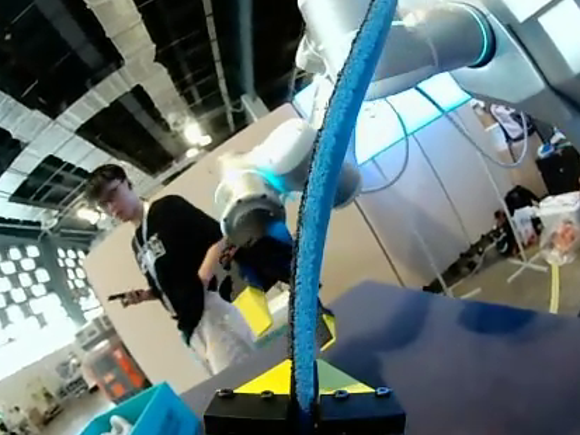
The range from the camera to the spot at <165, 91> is 4.39 meters.
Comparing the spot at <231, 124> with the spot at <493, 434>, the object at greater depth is the spot at <231, 124>.
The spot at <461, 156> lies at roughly 2.30 meters from the camera.
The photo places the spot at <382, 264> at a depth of 2.20 meters.
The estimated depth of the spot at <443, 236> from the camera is 2.28 meters.
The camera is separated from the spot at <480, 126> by 2.32 meters.
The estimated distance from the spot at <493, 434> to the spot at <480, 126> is 2.89 meters.
